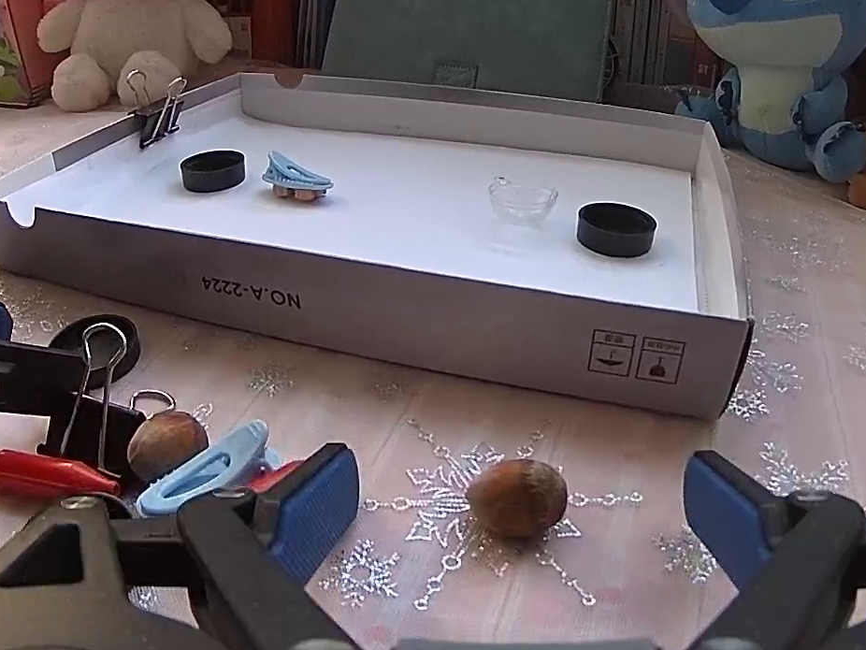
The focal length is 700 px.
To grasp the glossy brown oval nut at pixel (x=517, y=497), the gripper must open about 2 centimeters.
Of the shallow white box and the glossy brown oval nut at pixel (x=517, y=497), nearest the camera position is the glossy brown oval nut.
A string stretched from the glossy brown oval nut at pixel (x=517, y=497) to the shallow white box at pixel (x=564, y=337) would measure 6 centimeters.
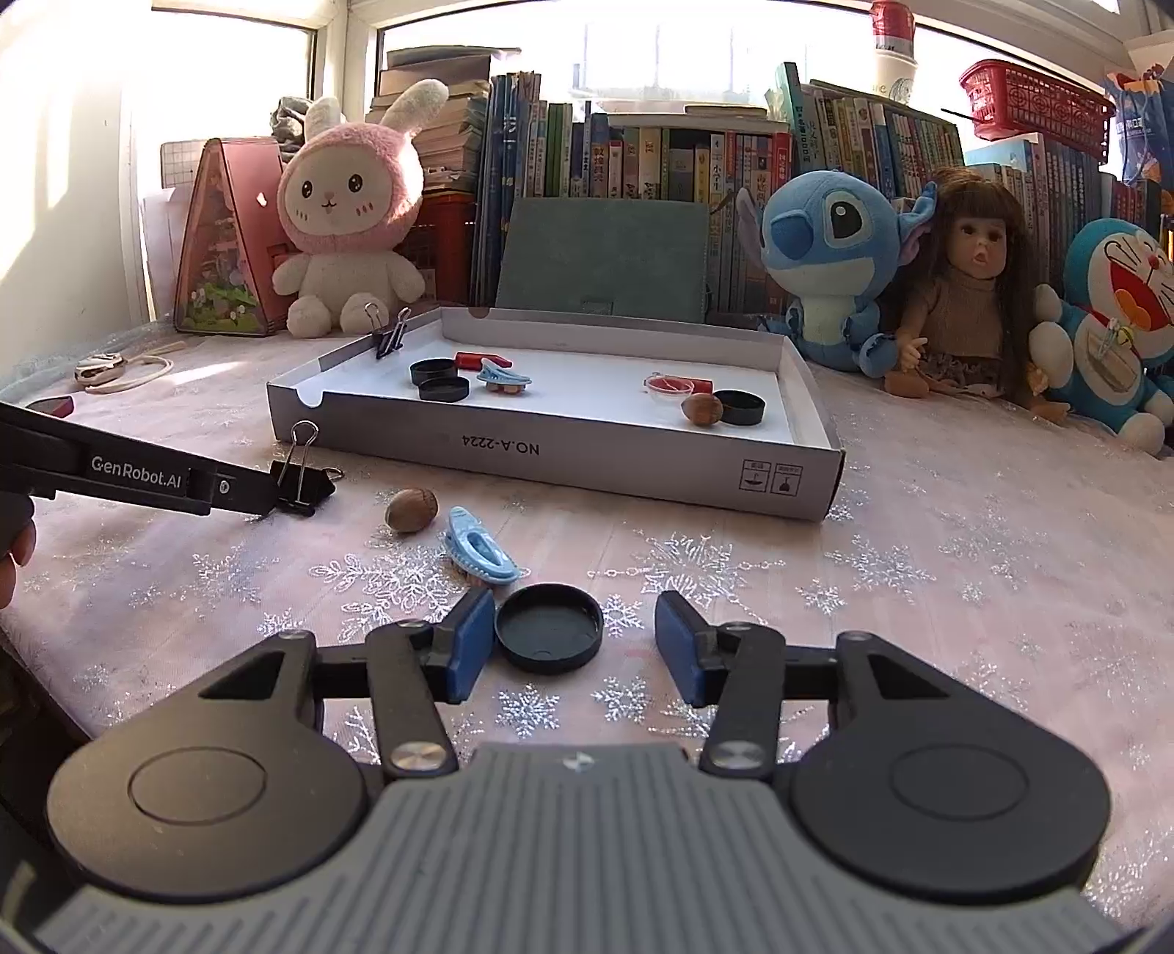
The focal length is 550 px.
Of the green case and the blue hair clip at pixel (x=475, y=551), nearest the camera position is the blue hair clip.
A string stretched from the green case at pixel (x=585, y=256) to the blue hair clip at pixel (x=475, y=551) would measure 43 centimeters.
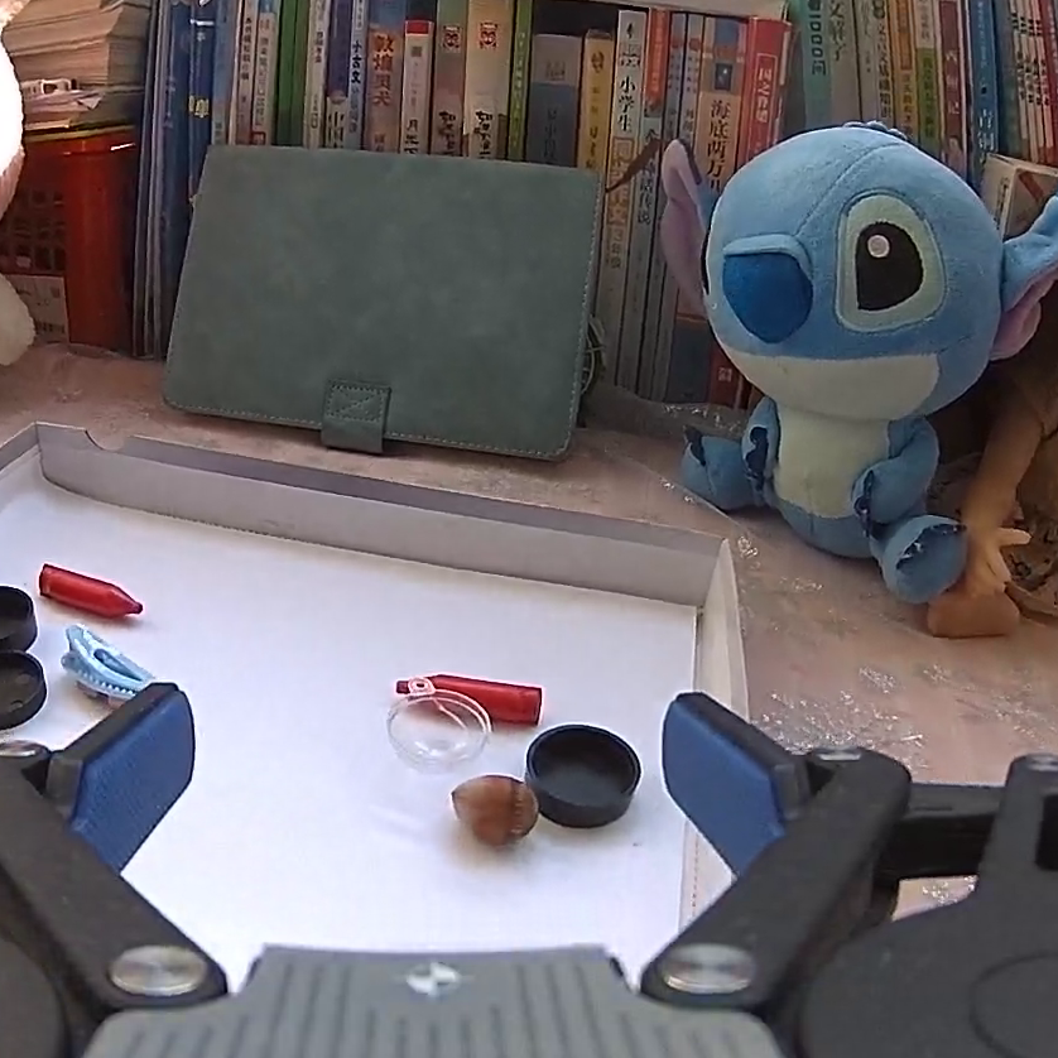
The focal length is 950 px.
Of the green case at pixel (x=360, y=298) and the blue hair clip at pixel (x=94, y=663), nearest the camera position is the blue hair clip.
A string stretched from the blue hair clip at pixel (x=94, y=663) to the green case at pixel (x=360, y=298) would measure 25 centimeters.
